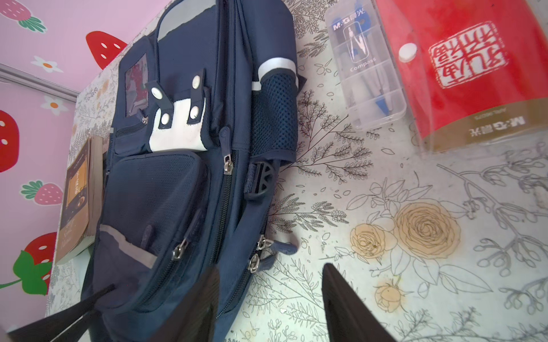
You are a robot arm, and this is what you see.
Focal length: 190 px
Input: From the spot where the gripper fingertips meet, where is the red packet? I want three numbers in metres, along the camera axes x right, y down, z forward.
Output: (0.146, -0.109, 0.042)
